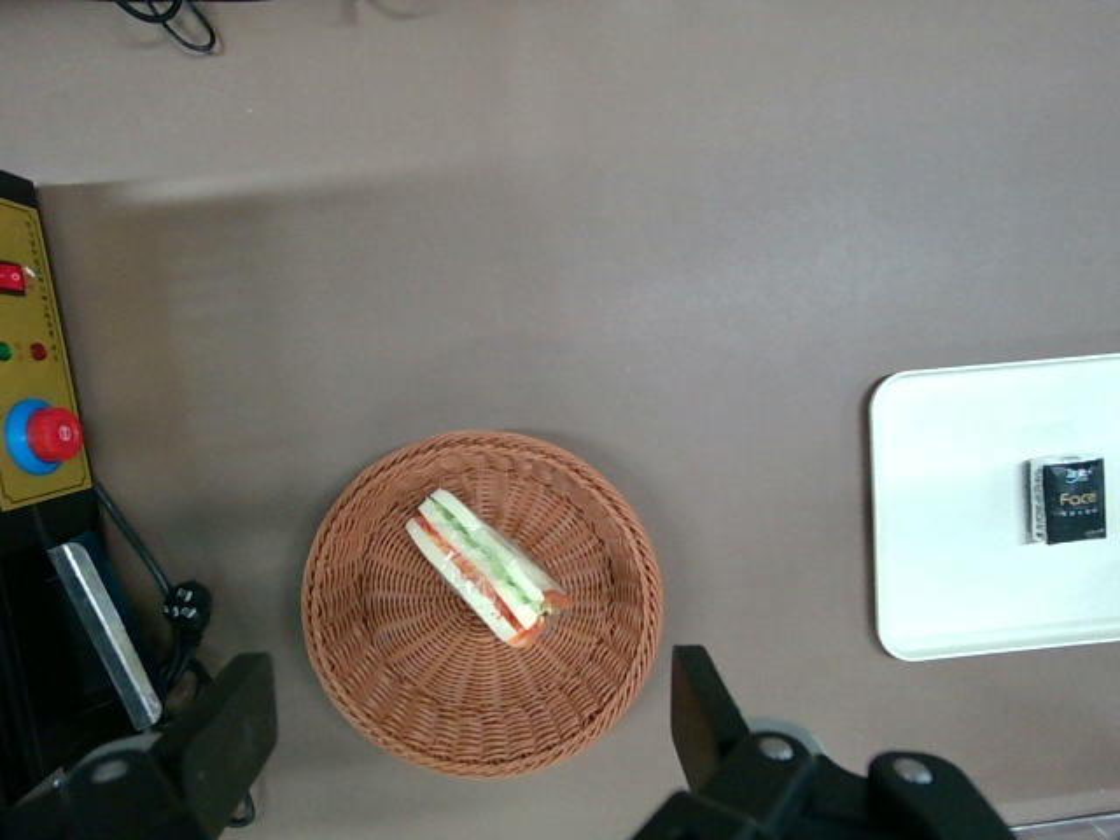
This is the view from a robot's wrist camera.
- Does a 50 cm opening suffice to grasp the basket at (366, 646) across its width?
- yes
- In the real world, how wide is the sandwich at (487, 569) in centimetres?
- 5.3 cm
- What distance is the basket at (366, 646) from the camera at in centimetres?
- 58.7 cm
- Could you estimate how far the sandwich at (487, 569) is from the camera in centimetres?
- 50.9 cm
